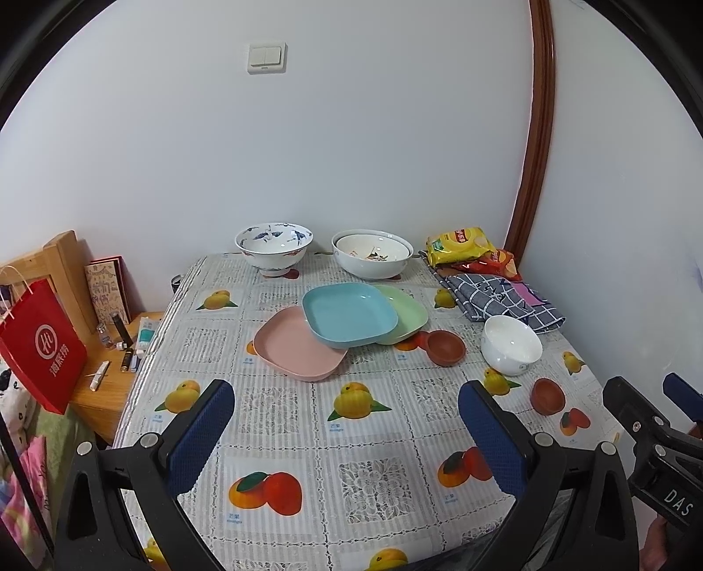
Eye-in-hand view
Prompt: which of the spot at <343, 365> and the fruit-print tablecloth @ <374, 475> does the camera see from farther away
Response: spot at <343, 365>

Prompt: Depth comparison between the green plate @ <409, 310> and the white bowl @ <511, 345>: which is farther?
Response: green plate

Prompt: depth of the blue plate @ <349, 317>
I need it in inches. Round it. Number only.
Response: 17

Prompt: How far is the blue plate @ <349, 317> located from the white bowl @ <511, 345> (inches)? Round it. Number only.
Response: 12

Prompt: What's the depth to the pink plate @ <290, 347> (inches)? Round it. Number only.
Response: 17

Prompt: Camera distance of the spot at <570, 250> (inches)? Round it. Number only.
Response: 22

